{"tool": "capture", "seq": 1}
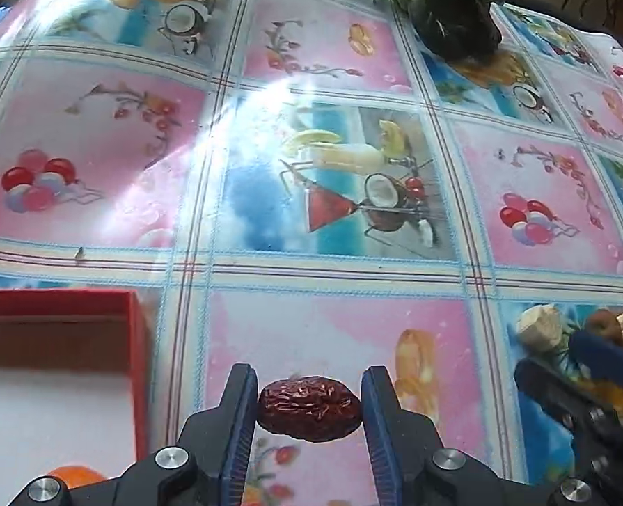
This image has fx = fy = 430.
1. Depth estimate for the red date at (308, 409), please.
4.4 inches
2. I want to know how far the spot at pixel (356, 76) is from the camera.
12.2 inches
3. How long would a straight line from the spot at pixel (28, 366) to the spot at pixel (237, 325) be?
4.0 inches
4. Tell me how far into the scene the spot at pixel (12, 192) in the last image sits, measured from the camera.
8.0 inches
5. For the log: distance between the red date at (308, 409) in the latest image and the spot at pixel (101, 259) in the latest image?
5.7 inches
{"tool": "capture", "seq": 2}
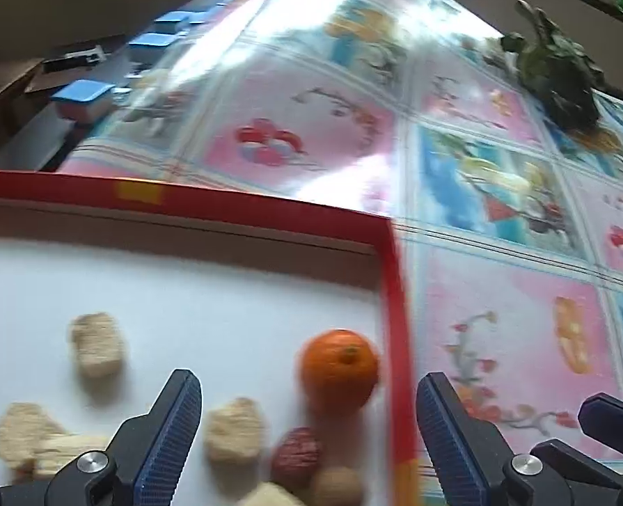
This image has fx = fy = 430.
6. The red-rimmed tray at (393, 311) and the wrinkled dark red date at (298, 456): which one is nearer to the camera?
the wrinkled dark red date
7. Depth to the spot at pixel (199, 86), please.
11.6 inches
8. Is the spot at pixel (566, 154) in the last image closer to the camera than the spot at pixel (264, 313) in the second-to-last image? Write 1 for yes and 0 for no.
0
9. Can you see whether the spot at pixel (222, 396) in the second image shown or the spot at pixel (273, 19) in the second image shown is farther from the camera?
the spot at pixel (273, 19) in the second image shown
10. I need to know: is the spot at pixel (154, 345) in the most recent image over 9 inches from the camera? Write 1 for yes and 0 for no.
0
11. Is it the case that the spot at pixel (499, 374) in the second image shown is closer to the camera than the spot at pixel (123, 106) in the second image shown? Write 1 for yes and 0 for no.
1
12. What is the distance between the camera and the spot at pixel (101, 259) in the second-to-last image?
7.9 inches
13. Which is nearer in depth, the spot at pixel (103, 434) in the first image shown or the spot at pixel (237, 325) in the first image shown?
the spot at pixel (103, 434) in the first image shown
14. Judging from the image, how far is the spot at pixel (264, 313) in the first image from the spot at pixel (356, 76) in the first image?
8.1 inches
